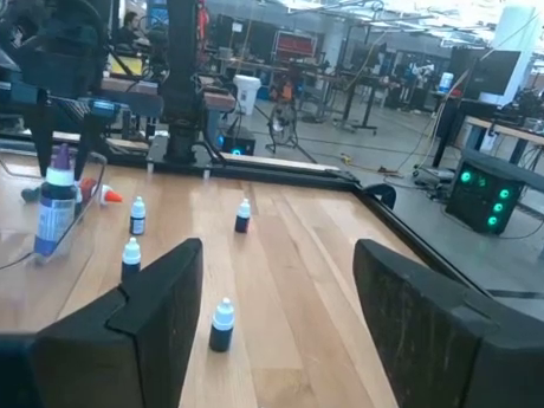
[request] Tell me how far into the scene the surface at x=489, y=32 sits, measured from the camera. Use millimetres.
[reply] 4519 millimetres
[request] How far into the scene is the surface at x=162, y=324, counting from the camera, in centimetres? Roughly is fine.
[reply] 7 centimetres
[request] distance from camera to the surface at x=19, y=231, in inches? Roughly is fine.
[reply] 17 inches
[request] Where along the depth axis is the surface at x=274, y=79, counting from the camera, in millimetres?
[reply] 4711 millimetres
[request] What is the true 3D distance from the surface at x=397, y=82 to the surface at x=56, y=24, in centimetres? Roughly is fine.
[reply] 506 centimetres
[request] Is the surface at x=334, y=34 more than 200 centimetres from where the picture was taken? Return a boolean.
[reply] true
